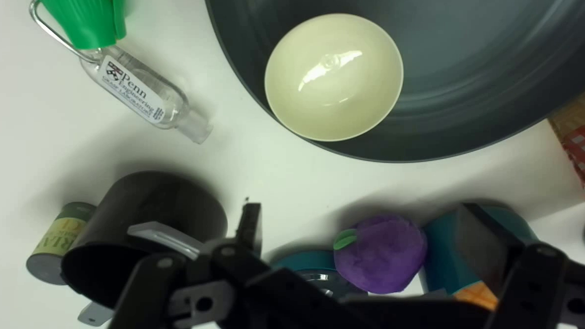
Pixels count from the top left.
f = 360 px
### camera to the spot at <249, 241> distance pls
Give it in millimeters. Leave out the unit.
125

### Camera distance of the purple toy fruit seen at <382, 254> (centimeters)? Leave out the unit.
32.8

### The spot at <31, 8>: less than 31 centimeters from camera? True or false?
True.

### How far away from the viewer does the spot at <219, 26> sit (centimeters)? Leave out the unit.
21.3

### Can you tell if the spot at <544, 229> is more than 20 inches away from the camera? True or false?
False.

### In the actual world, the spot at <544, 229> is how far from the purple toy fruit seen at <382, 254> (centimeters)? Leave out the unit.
18.8

